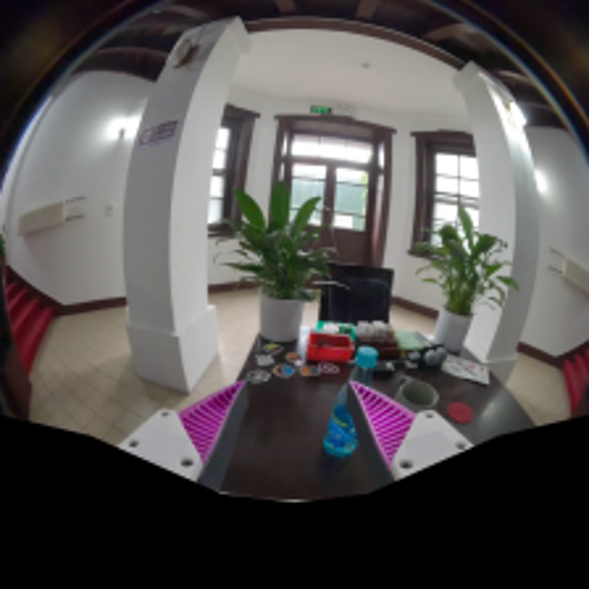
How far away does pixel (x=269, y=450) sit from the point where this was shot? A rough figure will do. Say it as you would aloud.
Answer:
thirty-five centimetres
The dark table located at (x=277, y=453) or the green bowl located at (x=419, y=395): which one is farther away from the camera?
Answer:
the green bowl
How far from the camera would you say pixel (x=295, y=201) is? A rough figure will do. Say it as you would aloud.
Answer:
three hundred sixty-seven centimetres
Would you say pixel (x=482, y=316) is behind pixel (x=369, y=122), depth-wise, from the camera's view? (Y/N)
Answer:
N
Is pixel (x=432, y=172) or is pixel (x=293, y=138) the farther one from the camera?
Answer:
pixel (x=293, y=138)
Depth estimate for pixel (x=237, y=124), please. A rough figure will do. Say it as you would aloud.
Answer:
three hundred centimetres
